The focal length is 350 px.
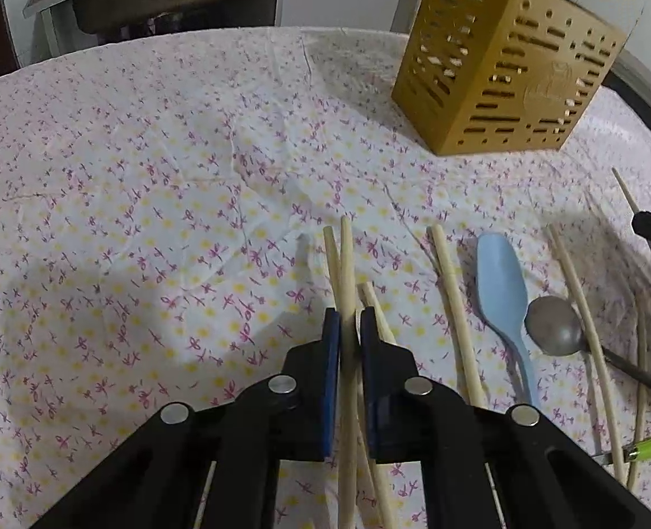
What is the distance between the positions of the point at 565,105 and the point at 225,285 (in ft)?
0.890

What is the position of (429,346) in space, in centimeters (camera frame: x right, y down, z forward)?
(4.6, 3.7, 14.8)

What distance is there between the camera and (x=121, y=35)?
31.32 inches

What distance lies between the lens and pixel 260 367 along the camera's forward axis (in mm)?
136

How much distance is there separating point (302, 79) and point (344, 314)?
191mm

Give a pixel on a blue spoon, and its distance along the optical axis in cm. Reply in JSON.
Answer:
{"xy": [503, 291], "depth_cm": 16.2}

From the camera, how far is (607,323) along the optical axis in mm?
164

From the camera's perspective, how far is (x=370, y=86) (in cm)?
24.6

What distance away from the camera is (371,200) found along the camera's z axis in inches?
7.19

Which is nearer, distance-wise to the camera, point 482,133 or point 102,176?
point 102,176

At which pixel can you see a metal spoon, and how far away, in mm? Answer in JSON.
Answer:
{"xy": [553, 325], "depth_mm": 159}

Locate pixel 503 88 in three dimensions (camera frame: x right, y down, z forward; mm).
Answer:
(110, -108, 174)

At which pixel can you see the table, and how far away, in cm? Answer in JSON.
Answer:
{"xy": [68, 224], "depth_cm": 14.9}

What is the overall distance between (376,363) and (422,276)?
0.087 meters

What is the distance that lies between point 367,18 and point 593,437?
1292mm

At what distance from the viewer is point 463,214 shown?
0.189 metres

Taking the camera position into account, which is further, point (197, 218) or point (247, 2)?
point (247, 2)

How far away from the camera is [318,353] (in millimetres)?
93

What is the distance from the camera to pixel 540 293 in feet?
0.554

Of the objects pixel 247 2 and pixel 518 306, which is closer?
pixel 518 306
